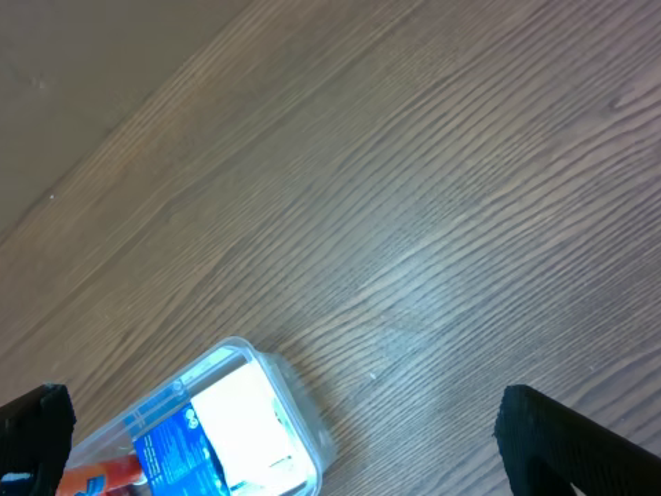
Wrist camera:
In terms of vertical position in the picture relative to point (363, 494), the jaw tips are further up.
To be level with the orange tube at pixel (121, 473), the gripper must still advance 9.1 inches.
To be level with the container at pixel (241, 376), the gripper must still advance 9.7 inches.
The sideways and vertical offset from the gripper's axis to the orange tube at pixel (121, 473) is 6.1 inches left and 12.3 inches down.
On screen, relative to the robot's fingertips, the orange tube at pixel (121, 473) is lower.
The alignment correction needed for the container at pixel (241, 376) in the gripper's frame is 1.4 inches left and 8.0 inches down.
